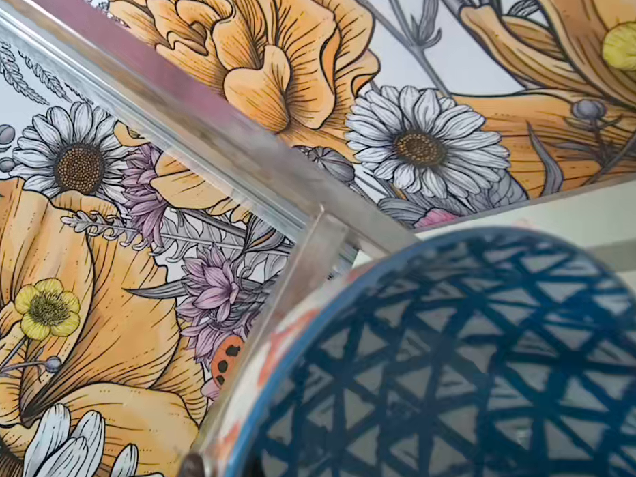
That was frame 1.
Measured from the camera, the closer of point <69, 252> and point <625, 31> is point <625, 31>.
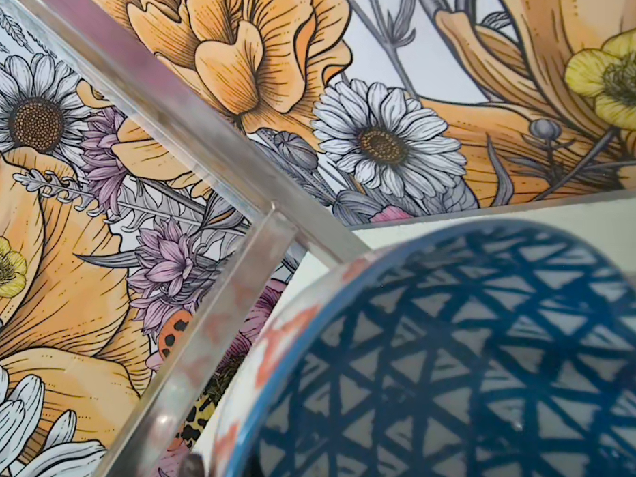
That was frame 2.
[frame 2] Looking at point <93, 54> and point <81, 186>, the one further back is point <81, 186>.
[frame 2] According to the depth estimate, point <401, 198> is 422 mm from the camera.
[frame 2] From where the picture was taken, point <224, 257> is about 520 mm away.
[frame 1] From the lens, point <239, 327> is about 509 mm away.
